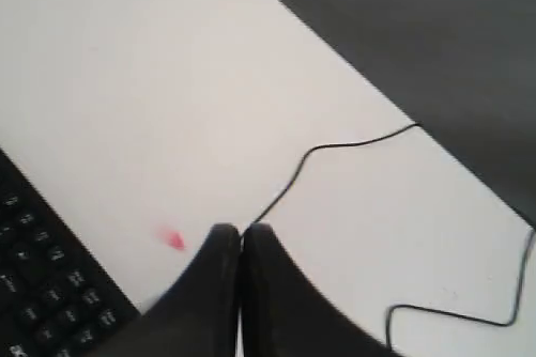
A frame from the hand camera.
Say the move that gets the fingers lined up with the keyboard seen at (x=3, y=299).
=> I'd say 16.5 centimeters to the left and 16.7 centimeters down.
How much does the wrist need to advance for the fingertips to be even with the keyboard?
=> That'd be 21.9 centimeters.
